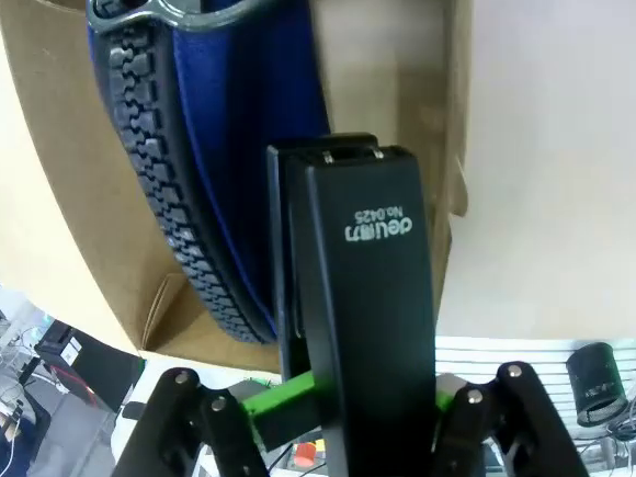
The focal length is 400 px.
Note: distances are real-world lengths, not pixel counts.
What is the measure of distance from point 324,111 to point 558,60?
0.411 feet

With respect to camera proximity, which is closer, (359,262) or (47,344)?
(359,262)

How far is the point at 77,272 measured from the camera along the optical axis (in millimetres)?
202

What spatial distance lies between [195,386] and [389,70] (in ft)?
0.54

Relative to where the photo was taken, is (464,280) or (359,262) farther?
(464,280)

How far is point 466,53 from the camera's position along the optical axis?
103mm

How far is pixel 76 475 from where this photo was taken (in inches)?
99.83

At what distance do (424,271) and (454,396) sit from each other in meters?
0.04

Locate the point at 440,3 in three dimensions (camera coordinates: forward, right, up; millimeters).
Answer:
(156, 56, 111)

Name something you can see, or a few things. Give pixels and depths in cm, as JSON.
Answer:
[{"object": "navy pouch", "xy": [216, 139], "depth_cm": 11.3}, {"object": "box", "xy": [388, 77], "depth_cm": 18.4}, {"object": "black stapler", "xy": [365, 302], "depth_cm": 9.2}]

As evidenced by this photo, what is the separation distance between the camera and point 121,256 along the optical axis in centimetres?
21.9

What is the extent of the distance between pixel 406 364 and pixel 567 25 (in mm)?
177

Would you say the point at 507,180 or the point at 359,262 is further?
the point at 507,180

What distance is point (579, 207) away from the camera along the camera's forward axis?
203 millimetres

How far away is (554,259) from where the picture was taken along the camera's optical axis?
22.8cm

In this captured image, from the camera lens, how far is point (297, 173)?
0.09m

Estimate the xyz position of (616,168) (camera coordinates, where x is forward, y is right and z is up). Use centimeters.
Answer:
(18.2, 17.5, 4.2)

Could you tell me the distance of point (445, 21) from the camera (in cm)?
16.0
